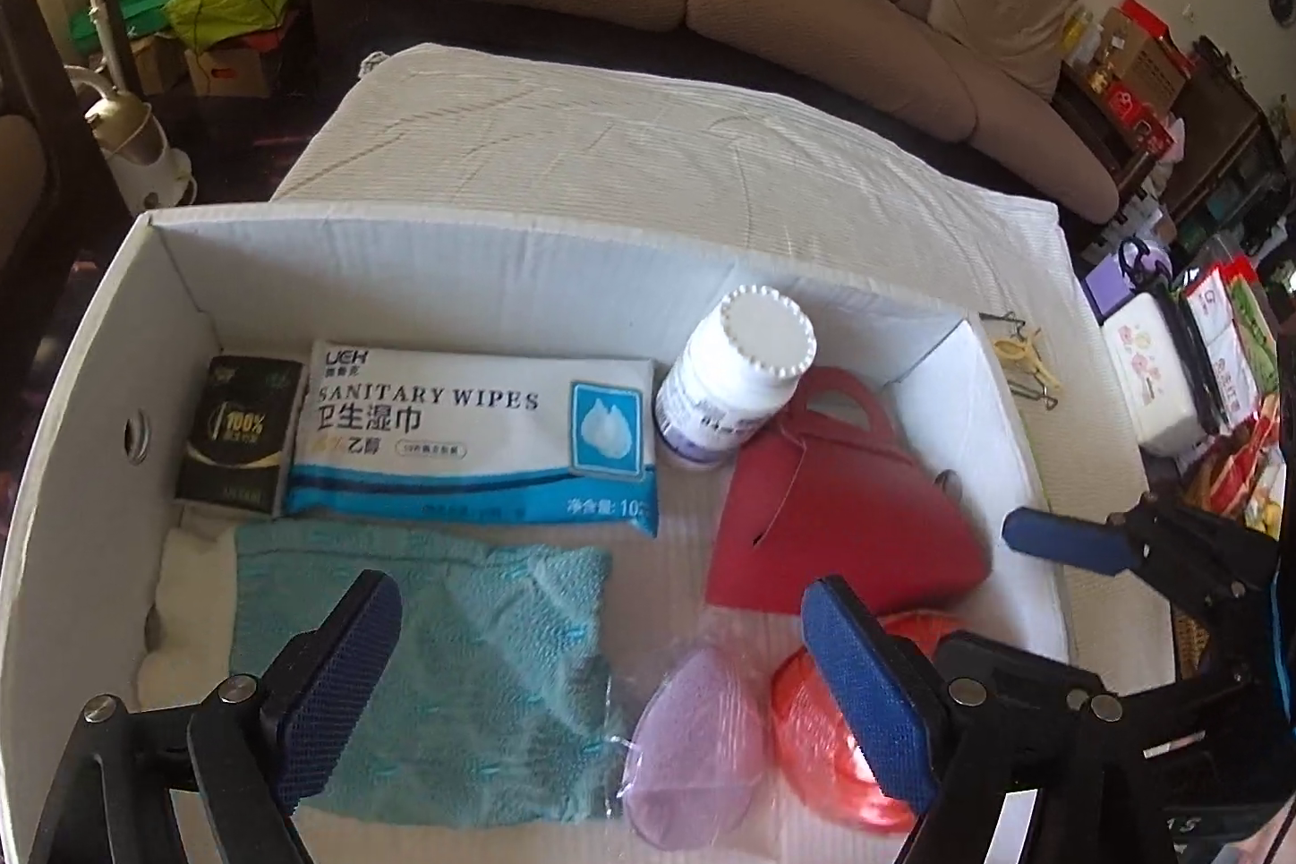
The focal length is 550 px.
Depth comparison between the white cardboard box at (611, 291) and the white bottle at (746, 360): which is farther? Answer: white cardboard box
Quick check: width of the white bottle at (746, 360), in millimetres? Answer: 45
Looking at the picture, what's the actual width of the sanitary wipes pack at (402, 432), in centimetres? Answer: 7.2
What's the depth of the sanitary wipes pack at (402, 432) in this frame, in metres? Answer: 0.222
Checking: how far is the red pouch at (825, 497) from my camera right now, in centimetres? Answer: 20.2
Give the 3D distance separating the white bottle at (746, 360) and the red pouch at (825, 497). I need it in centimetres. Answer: 6.4
